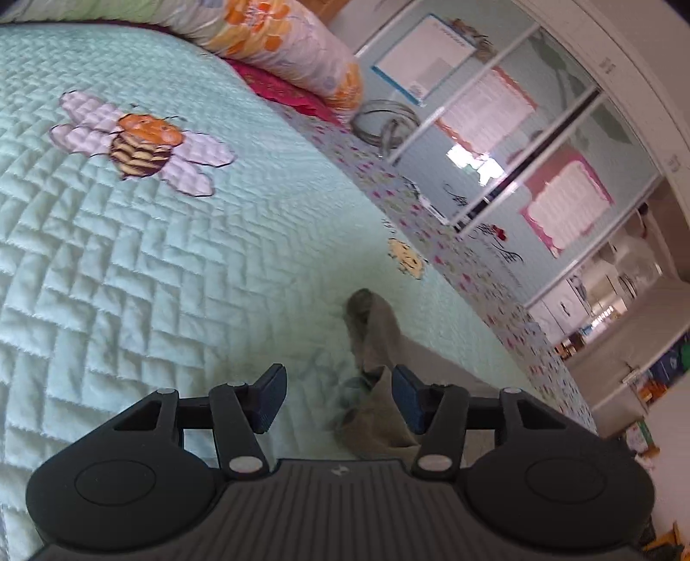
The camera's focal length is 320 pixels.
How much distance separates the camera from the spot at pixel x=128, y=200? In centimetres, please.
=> 16.5
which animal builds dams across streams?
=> beaver
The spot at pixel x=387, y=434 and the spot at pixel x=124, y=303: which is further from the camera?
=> spot at pixel x=387, y=434
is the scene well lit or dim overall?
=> fairly dim, soft indoor light
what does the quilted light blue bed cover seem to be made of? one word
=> fabric
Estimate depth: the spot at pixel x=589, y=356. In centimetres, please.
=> 245.0
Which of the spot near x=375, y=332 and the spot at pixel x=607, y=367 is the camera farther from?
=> spot at pixel x=607, y=367
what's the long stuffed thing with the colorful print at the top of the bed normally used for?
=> resting your head on
